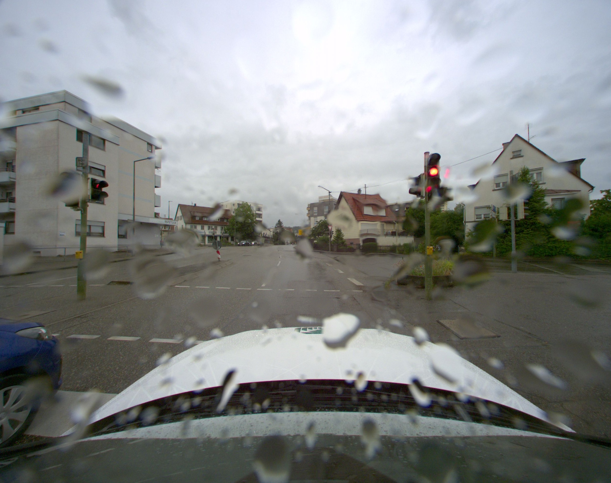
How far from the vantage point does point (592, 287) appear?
6.05 metres

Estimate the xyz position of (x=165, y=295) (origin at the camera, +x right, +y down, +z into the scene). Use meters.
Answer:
(-4.01, 1.51, 6.35)

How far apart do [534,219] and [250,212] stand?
218 feet

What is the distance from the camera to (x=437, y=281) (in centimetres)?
666

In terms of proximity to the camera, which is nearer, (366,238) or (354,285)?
(354,285)

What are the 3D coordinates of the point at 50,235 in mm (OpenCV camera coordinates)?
(-22726, -379, 20063)

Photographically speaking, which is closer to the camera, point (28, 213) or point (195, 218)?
point (28, 213)

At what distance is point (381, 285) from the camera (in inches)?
288

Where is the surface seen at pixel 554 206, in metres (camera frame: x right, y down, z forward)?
(18.93, -2.57, 17.69)

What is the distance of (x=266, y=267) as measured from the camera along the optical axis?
1302 centimetres

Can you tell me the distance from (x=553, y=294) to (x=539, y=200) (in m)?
18.5

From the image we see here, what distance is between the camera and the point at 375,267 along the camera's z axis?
515 inches

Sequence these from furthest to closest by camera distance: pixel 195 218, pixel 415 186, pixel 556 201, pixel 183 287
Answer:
pixel 195 218
pixel 556 201
pixel 183 287
pixel 415 186

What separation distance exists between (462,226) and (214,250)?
2742 centimetres

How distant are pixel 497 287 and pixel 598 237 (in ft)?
60.8

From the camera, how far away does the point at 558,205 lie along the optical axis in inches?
757

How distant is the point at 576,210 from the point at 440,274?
19.6 meters

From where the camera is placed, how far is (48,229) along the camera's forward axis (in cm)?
2012

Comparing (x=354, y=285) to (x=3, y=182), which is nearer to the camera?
(x=354, y=285)

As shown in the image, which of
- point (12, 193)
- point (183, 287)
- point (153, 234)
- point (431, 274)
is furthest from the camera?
point (153, 234)

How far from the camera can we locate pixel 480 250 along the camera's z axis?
20.2 meters

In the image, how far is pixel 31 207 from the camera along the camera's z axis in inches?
811

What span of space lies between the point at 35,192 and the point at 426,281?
104 ft
